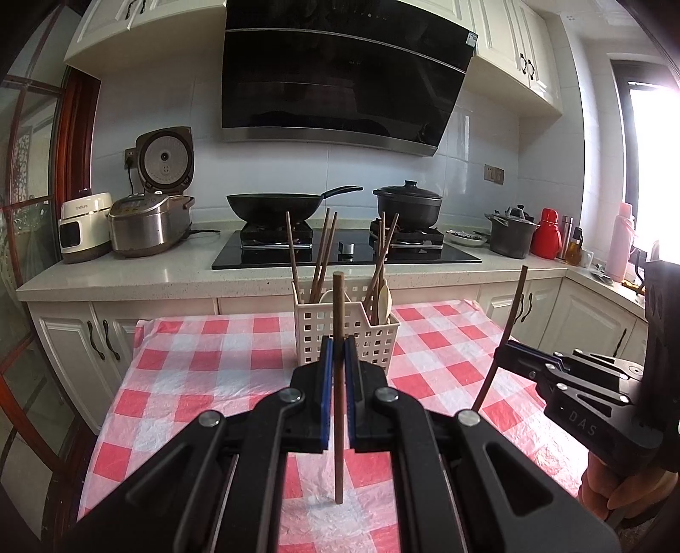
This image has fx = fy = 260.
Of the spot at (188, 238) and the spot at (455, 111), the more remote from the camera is the spot at (455, 111).
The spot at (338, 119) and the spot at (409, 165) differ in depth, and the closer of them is the spot at (338, 119).
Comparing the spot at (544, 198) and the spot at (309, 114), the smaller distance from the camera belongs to the spot at (309, 114).
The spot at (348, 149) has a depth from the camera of 1.031 m.
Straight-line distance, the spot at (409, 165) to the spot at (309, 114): 0.537 m.
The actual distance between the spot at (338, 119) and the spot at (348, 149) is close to 0.186 m.
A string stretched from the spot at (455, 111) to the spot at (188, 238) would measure 1.392 m.
